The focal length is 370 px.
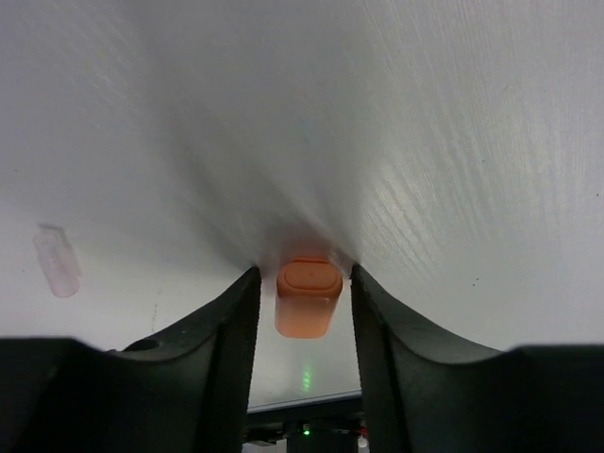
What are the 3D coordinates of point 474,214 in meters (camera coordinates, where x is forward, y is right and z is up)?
(0.123, 0.056, 0.004)

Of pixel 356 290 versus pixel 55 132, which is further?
pixel 356 290

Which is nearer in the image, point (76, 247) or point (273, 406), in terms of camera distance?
point (76, 247)

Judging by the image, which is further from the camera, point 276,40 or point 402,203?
point 402,203

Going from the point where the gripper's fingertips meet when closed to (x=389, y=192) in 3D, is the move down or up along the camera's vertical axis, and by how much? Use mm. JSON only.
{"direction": "up", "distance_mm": 29}

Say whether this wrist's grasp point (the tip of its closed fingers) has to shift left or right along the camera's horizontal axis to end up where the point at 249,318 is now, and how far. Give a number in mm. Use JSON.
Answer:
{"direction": "left", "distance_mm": 18}

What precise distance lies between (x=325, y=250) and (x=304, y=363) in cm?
12.3

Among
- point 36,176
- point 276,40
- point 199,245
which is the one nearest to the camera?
point 276,40

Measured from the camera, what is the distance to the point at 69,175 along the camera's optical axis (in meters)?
0.108

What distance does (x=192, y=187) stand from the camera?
11.2 centimetres

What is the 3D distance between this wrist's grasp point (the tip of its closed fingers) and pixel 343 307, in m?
0.036

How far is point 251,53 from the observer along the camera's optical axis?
0.081 meters

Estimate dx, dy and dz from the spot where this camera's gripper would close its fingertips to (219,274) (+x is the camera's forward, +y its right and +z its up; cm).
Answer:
(0.1, -3.4, 0.0)

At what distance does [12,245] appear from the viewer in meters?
0.135

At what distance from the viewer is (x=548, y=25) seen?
0.250ft

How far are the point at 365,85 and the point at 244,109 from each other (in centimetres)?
3.0

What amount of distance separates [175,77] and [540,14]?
0.079m

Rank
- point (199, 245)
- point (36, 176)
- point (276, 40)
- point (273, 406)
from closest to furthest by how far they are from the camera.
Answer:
1. point (276, 40)
2. point (36, 176)
3. point (199, 245)
4. point (273, 406)

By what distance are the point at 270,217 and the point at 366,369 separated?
0.057m

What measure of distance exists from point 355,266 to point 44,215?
4.31 inches

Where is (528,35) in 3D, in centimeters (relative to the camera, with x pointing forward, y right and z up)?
(7.8, 4.7, 4.1)

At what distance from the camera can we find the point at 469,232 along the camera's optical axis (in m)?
0.130

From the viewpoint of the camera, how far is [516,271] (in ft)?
0.493

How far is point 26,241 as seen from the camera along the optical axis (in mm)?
132

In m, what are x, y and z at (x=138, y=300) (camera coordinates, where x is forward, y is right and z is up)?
(0.167, -0.077, -0.033)

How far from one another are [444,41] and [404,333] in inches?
2.52

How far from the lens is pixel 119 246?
0.136 meters
